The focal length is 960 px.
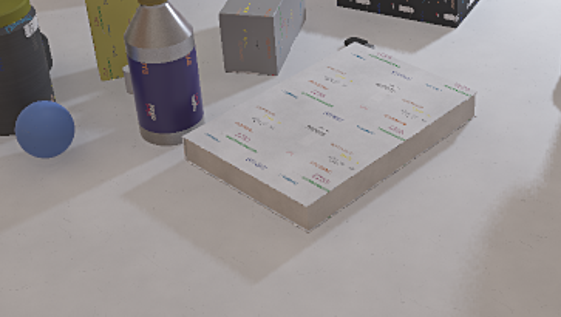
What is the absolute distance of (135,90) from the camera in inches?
37.46

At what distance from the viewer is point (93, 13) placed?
3.411ft

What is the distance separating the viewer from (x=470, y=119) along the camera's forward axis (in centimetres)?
97.1

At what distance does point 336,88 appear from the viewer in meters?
0.983

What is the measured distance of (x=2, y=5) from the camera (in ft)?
3.112

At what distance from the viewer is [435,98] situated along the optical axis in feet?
3.136

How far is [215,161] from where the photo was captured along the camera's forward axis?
0.909 meters

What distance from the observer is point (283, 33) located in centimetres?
107.9

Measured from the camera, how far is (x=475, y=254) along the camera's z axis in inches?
31.70
